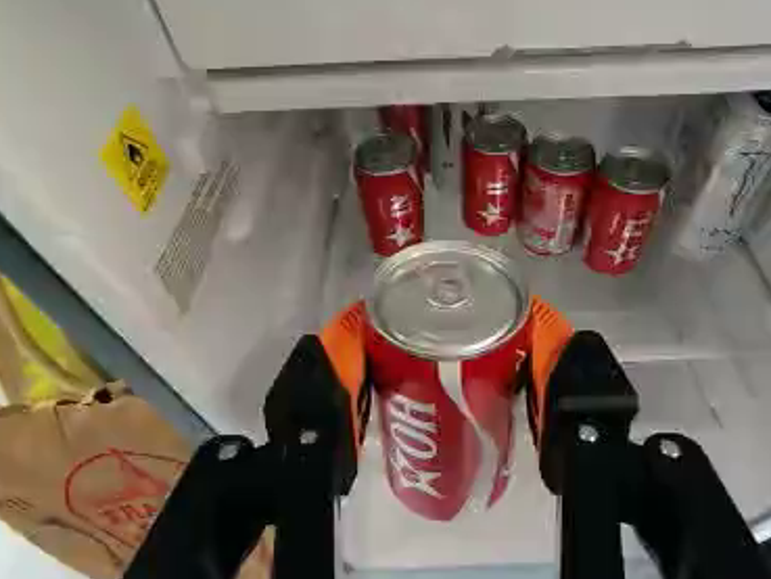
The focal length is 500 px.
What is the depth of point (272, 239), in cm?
30.7
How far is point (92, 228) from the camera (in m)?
0.160
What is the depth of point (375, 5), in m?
0.187
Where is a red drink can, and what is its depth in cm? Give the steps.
Location: (561, 164)
Endpoints: (523, 189), (584, 200)
Size in pixels = sqrt((584 - 523)**2 + (200 - 189)**2) = 62 px
Real size ~ 5.0 cm
Distance = focal length * real size / size in pixels = 500 * 5.0 / 62 = 40.3 cm
